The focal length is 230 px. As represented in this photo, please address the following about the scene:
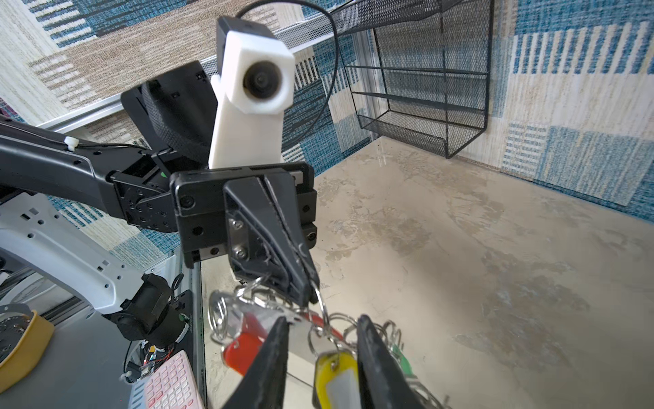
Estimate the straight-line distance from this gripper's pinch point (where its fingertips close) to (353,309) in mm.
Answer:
334

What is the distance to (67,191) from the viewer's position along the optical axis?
0.762 feet

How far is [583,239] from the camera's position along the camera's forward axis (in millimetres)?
361

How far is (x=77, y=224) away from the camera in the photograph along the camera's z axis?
1.952 feet

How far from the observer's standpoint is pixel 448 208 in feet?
1.62

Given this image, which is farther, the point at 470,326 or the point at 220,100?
the point at 470,326

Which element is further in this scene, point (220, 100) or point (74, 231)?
point (74, 231)

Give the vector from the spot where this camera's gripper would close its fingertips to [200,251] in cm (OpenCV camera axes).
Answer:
(-8.5, -1.8, 6.6)

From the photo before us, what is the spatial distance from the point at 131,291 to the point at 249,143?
1.311 ft

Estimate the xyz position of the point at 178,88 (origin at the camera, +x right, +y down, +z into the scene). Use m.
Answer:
(-0.114, -0.083, 0.181)

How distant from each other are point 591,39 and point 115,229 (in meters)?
1.06

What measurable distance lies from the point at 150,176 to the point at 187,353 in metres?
0.37

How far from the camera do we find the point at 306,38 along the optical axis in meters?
0.63

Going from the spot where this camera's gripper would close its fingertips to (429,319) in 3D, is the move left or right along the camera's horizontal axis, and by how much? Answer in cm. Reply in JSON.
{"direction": "right", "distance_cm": 16.3}

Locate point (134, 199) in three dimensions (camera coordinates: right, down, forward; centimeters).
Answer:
(-18.4, -0.2, 22.4)

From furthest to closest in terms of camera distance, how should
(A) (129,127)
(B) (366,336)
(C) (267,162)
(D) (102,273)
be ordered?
(A) (129,127)
(D) (102,273)
(C) (267,162)
(B) (366,336)

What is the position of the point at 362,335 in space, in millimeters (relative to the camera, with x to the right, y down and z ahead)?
(14, 46, 84)

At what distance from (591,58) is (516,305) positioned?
14.38 inches

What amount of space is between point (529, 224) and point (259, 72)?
1.649ft

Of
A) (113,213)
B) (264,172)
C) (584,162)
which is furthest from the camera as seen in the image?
(584,162)

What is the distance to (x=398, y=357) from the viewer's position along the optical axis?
11.83 inches

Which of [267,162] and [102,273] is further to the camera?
[102,273]

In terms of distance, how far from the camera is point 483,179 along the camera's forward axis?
20.53 inches

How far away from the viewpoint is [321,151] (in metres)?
0.83

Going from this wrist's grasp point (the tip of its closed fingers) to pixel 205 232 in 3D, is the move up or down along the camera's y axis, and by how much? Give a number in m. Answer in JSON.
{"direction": "up", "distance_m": 0.031}

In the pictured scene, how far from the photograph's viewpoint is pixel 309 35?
2.063ft

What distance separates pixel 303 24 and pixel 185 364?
76.7 centimetres
